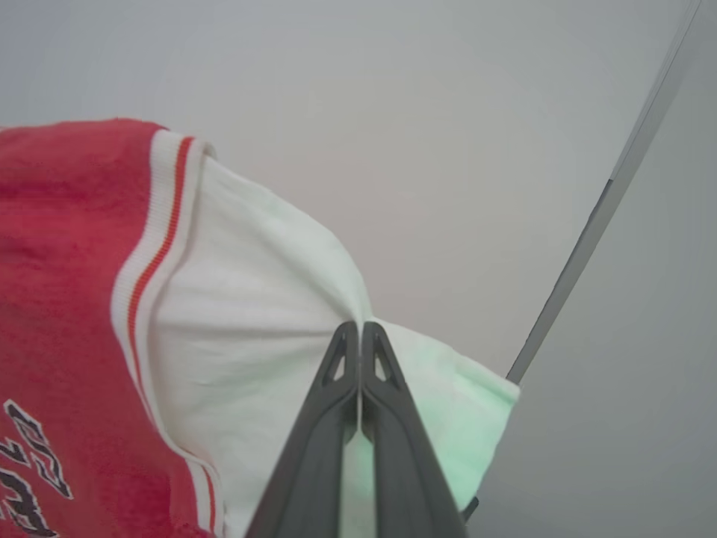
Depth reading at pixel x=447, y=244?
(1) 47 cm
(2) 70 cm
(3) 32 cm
1

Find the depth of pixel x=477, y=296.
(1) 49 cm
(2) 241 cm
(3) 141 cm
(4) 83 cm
1

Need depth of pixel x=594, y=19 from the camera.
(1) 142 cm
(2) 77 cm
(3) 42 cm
3

